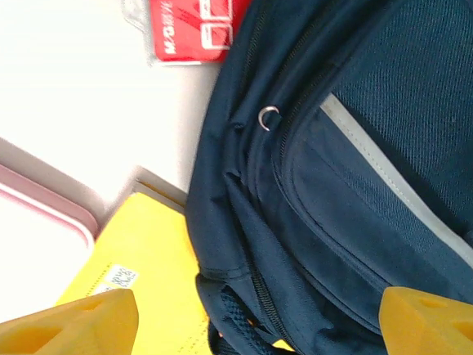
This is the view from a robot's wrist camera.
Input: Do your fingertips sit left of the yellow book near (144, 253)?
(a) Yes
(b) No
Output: (b)
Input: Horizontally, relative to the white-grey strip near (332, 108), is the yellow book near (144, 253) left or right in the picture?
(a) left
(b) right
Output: (a)
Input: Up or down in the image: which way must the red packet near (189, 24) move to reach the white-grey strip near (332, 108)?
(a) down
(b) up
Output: (a)
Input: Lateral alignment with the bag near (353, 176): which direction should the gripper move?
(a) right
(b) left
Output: (a)
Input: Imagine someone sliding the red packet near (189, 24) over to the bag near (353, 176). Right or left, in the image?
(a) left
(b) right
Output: (b)
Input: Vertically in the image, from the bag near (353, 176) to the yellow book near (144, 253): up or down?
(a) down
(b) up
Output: (a)
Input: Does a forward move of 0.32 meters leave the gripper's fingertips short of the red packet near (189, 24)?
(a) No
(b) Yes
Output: (a)
